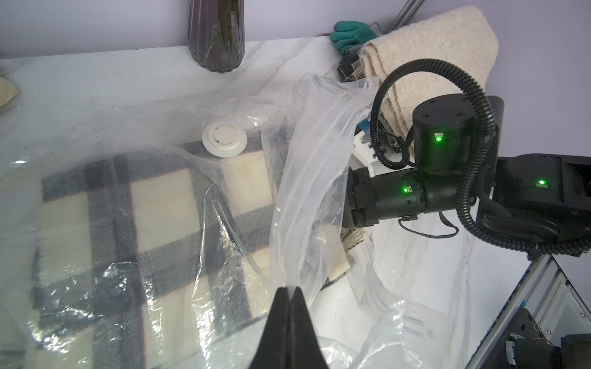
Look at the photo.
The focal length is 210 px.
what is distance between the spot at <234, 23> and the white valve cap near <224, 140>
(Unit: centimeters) around 18.7 cm
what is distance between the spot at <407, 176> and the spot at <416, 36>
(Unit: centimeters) around 34.2 cm
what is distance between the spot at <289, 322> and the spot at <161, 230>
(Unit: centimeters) around 27.2 cm
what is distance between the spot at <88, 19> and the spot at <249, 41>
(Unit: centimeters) around 26.3 cm
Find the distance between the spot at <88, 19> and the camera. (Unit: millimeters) around 317 mm
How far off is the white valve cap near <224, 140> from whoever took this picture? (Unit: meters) around 0.321 m
